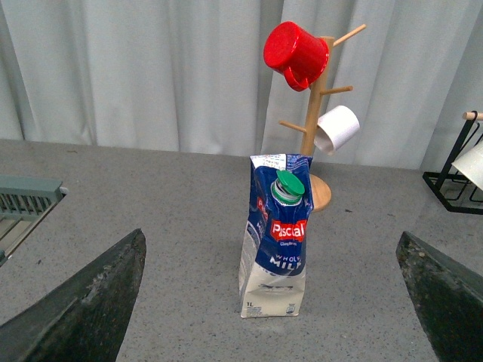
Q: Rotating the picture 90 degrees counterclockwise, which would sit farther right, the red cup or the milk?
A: the milk
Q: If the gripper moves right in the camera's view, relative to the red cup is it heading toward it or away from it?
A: toward it
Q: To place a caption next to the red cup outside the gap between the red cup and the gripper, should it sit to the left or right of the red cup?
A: right
